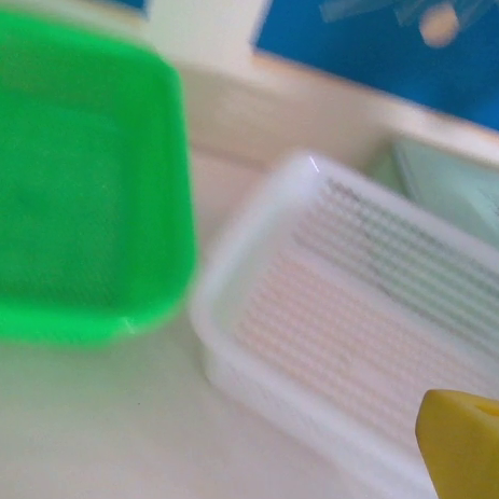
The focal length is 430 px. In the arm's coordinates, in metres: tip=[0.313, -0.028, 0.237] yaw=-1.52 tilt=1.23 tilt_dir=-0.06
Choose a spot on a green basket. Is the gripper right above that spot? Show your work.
Green basket: at (22, 197)
Spot straight below the gripper: below the image
Gap right in the image ~ -0.118 m
Gap up in the image ~ 0.281 m
Image right, in the arm's axes = (cos(yaw), sin(yaw)) = (cos(-1.52), sin(-1.52)) = (0.051, -0.999)
Image up, in the arm's axes = (-sin(yaw), cos(yaw)) = (0.999, 0.051)
Move = gap right * image right + gap up * image up = -0.118 * (0.051, -0.999) + 0.281 * (0.999, 0.051) = (0.275, 0.132) m
New position = tip + move = (0.313, -0.028) + (0.275, 0.132) = (0.588, 0.104) m
Length of the move = sqrt(0.275**2 + 0.132**2) = 0.305 m
Lined up (within 0.02 m)? 0.305 >= 0.02, so no
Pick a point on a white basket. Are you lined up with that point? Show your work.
White basket: at (343, 304)
Spot straight below the gripper: below the image
Gap right in the image ~ 0.214 m
Gap up in the image ~ 0.226 m
Image right, in the arm's axes = (cos(yaw), sin(yaw)) = (cos(-1.52), sin(-1.52)) = (0.051, -0.999)
Image up, in the arm's axes = (-sin(yaw), cos(yaw)) = (0.999, 0.051)
Move = gap right * image right + gap up * image up = 0.214 * (0.051, -0.999) + 0.226 * (0.999, 0.051) = (0.237, -0.202) m
New position = tip + move = (0.313, -0.028) + (0.237, -0.202) = (0.550, -0.230) m
Length of the move = sqrt(0.237**2 + (-0.202)**2) = 0.311 m
Lined up (within 0.02 m)? 0.311 >= 0.02, so no
